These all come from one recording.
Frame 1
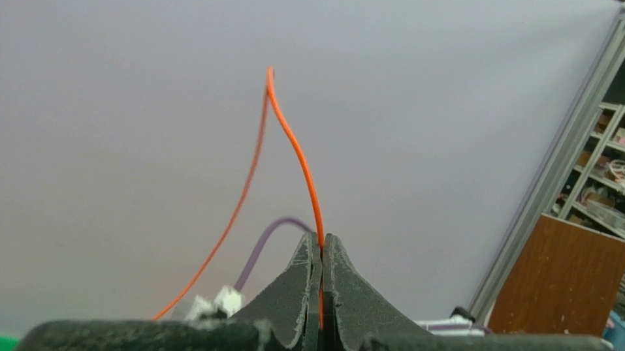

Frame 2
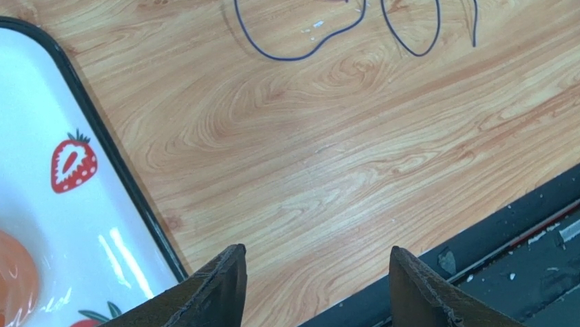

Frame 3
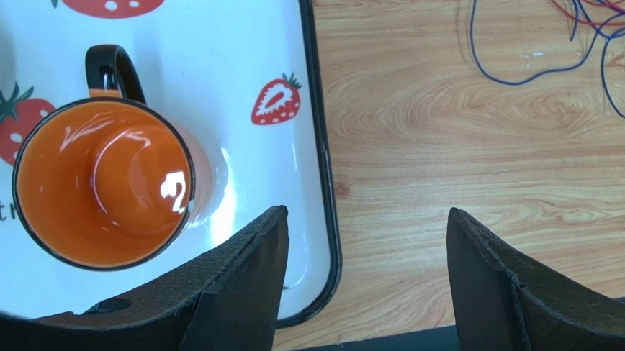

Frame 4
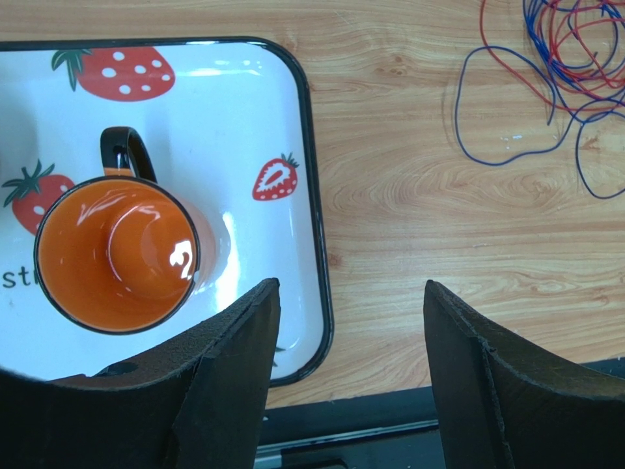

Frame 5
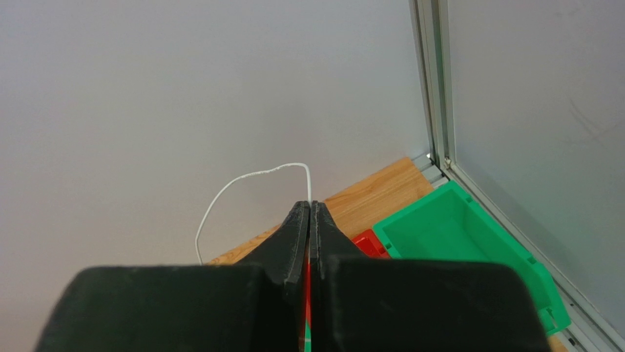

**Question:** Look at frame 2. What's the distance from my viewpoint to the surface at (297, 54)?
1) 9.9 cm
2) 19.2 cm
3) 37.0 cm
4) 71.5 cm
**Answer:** 3

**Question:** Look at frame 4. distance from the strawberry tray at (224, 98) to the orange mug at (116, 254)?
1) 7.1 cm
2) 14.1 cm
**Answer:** 2

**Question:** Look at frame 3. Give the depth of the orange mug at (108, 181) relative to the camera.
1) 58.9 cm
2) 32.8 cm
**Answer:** 2

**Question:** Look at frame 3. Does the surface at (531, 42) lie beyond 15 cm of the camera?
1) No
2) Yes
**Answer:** 2

